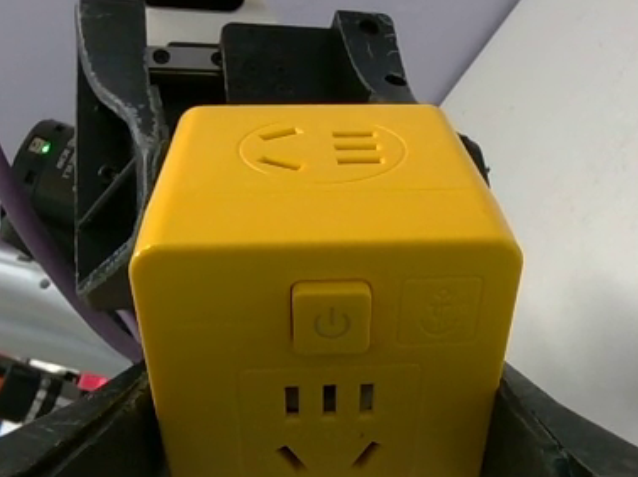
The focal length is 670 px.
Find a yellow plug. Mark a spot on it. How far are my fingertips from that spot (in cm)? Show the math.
Where the fingertips would meet: pixel (327, 362), depth ~ 14.9 cm
Yellow plug: pixel (328, 258), depth ~ 9.7 cm
Ahead = object depth - fingertip depth = 9.7 - 14.9 = -5.2 cm
Right of the fingertips ~ 0.2 cm
Down from the fingertips ~ -2.2 cm
Total distance = sqrt(ahead**2 + right**2 + down**2) = sqrt((-5.2)**2 + 0.2**2 + (-2.2)**2) = 5.6 cm
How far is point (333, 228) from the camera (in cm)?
9.8
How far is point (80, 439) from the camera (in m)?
0.09
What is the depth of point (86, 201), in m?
0.19
